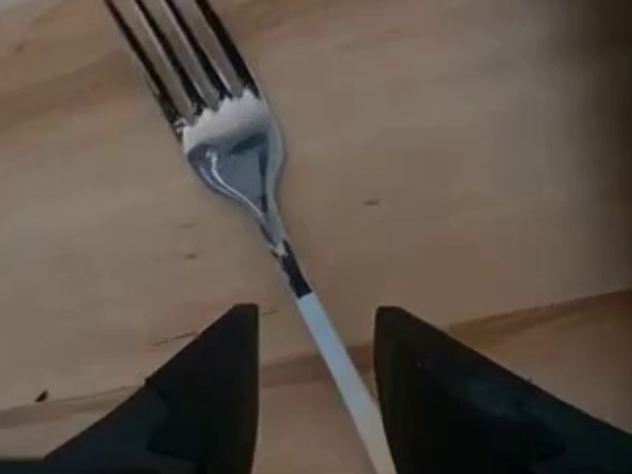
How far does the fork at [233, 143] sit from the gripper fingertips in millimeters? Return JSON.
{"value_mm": 48}
